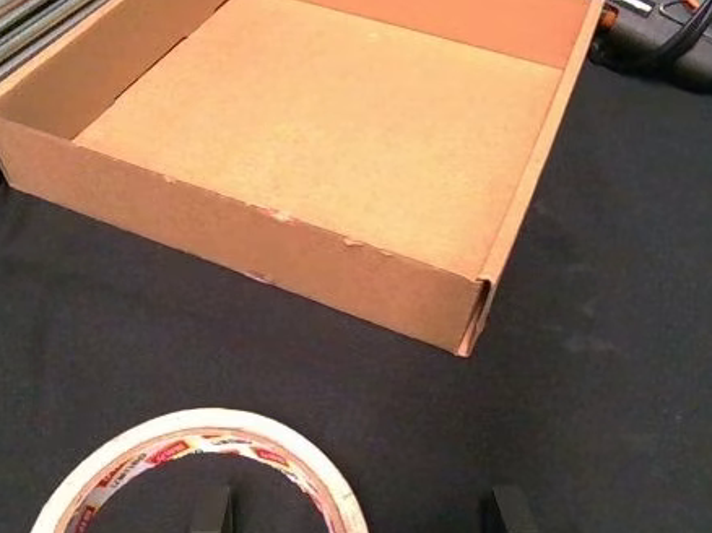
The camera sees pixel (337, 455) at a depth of 192 mm.
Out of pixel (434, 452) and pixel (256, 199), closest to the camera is pixel (434, 452).
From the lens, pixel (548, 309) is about 234 mm away.
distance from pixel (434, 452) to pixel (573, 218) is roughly 124 mm
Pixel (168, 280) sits 235 mm from the camera.
